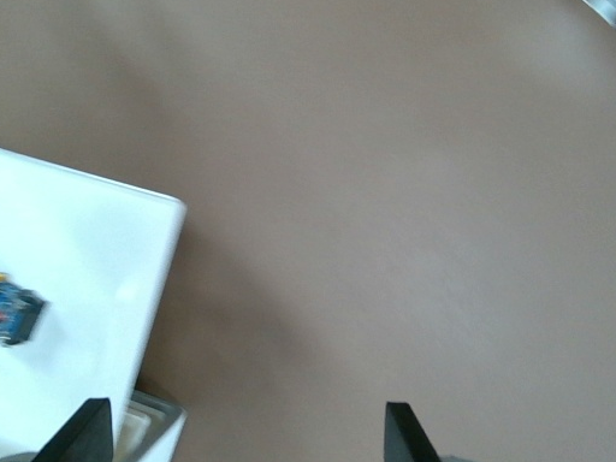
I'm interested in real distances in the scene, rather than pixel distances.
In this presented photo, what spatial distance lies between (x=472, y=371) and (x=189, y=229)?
1.018 feet

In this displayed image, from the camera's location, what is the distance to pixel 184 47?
0.481 metres

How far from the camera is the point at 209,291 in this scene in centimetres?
46.6

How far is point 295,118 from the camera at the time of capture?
0.472 metres

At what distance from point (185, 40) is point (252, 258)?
23.7 centimetres

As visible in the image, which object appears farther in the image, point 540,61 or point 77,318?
point 540,61

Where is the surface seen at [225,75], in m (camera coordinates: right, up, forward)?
(-0.085, 0.160, 0.477)

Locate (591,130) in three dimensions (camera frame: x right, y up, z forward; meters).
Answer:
(0.269, 0.095, 0.456)

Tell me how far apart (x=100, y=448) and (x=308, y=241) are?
13.32 inches

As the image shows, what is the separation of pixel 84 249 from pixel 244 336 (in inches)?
7.35

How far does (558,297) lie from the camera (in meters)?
0.449

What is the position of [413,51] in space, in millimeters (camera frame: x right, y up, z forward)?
(103, 178, 470)

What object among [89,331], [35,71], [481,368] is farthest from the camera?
[35,71]

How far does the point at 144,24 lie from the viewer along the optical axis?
485 millimetres

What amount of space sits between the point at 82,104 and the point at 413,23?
13.81 inches

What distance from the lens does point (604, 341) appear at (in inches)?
17.50

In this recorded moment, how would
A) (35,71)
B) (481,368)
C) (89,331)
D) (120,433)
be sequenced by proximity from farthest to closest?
(35,71) → (481,368) → (120,433) → (89,331)

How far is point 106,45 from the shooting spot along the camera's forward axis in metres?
0.486

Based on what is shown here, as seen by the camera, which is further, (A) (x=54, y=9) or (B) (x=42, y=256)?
(A) (x=54, y=9)

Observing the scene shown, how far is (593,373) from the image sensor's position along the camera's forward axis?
443mm

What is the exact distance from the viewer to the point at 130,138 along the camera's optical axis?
1.570 feet

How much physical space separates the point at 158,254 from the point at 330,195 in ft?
0.638

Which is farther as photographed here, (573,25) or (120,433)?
(573,25)
